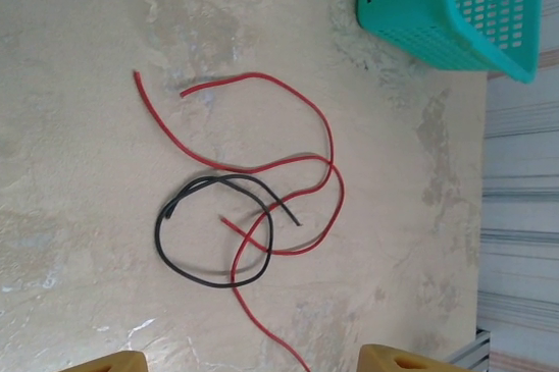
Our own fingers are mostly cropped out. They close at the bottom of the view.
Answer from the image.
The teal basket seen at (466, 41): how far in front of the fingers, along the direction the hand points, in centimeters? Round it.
approximately 31 cm
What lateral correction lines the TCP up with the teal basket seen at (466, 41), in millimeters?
189 mm to the right
